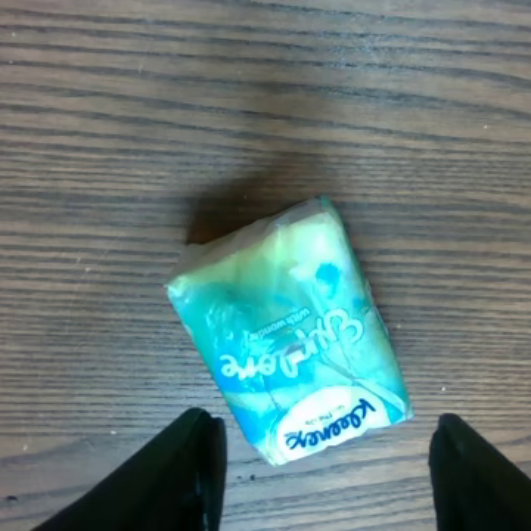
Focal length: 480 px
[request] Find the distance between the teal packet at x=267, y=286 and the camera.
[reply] 0.125 m.
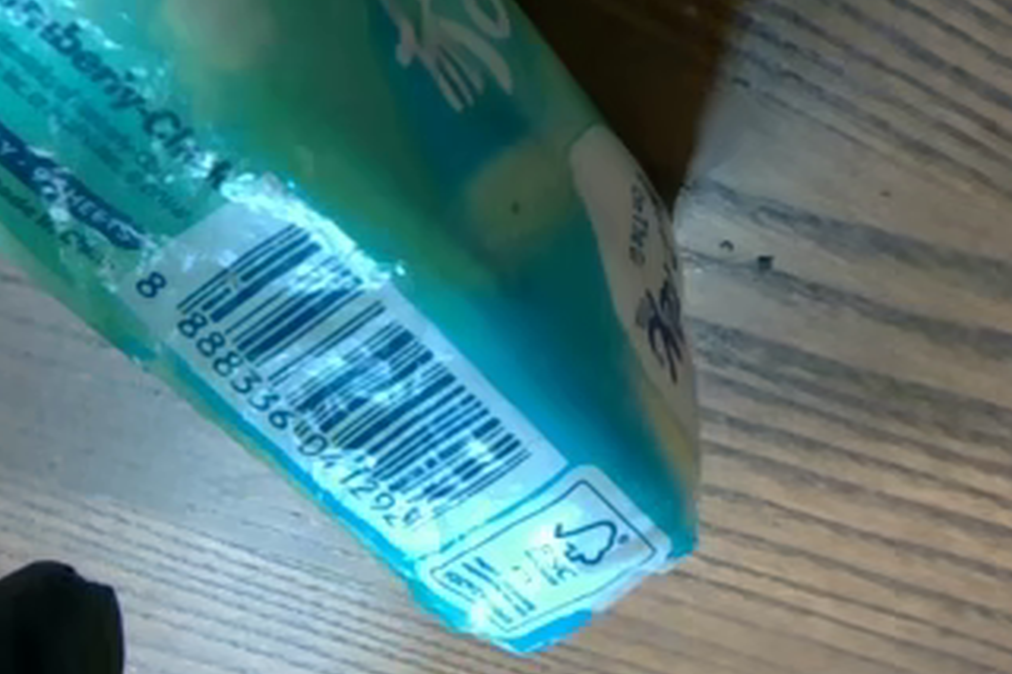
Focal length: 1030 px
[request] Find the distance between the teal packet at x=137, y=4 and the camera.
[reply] 0.061 m.
